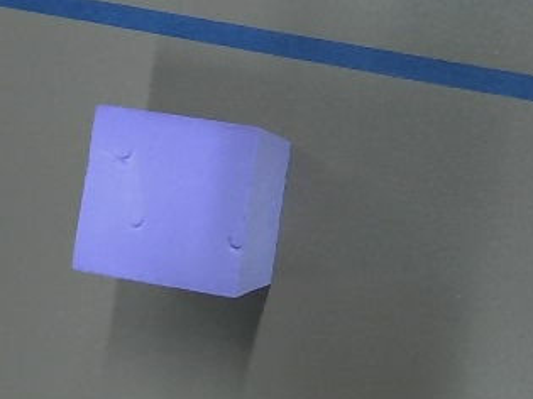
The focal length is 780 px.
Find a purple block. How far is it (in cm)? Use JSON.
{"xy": [181, 195], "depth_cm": 27.7}
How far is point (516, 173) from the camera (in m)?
0.319
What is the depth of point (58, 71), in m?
0.350
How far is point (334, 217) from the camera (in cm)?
33.0
